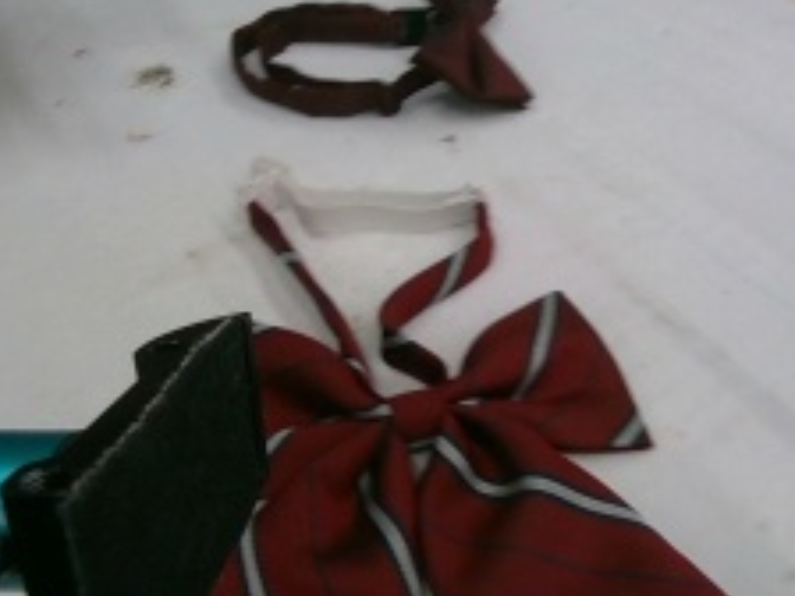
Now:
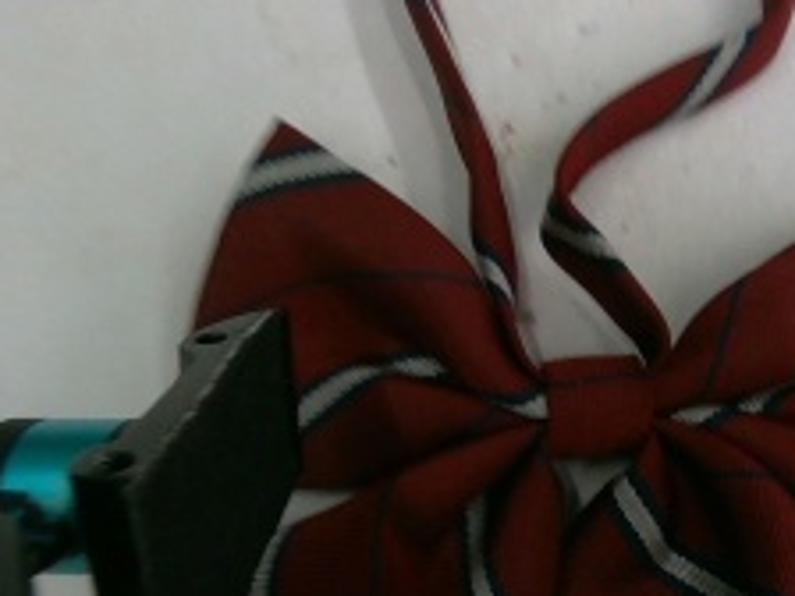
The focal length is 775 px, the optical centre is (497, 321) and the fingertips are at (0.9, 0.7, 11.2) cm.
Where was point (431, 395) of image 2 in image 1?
[330, 427]
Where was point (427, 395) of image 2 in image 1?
[328, 428]
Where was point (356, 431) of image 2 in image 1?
[292, 456]
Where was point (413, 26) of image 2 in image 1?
[294, 277]
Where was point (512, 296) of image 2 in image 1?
[366, 373]
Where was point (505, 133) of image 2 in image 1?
[355, 320]
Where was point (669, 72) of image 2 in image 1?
[431, 269]
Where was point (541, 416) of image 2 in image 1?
[387, 414]
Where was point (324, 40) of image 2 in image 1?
[249, 300]
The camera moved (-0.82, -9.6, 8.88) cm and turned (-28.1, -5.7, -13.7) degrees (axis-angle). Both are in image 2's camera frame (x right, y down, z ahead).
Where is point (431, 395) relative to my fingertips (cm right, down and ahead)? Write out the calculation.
Match in image 1: (330, 427)
Lens distortion: small
Without the rotation = (330, 427) rotated by (28.1, 5.7, 13.7) degrees = (428, 2)
Disparity in y = 2 - 395 = -393 px
Pixels from centre = 2 - 321 = -319 px
Depth = (focal length * move down - pixels from centre * move ahead) / disparity = (775 * (-9.6) - (-319) * 8.88) / (-393) = (-7440 - (-2832.72)) / (-393) = -4607.28 / (-393) = 11.7 cm
Right of the camera = (x - centre x) * depth / focal length = (431 - 497) * 11.7 / 775 = -1.0 cm
Down from the camera = (y - centre y) * depth / focal length = (395 - 321) * 11.7 / 775 = 1.1 cm
From the fingertips = (right, down, depth) - fingertips = (-1.0, 1.1, 11.7) - (0.9, 0.7, 11.2) = (-1.9, 0.4, 0.5) cm
Between the fingers? yes
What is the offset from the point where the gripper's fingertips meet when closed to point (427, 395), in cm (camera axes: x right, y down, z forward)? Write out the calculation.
Match in image 1: (328, 428)
Lens distortion: small
Without the rotation = (328, 428) rotated by (28.1, 5.7, 13.7) degrees = (426, 3)
Disparity in y = 3 - 395 = -392 px
Pixels from centre = 3 - 321 = -318 px
Depth = (focal length * move down - pixels from centre * move ahead) / disparity = (775 * (-9.6) - (-318) * 8.88) / (-392) = (-7440 - (-2823.84)) / (-392) = -4616.16 / (-392) = 11.8 cm
Right of the camera = (x - centre x) * depth / focal length = (427 - 497) * 11.8 / 775 = -1.1 cm
Down from the camera = (y - centre y) * depth / focal length = (395 - 321) * 11.8 / 775 = 1.1 cm
From the fingertips = (right, down, depth) - fingertips = (-1.1, 1.1, 11.8) - (0.9, 0.7, 11.2) = (-2.0, 0.4, 0.6) cm
Between the fingers? yes
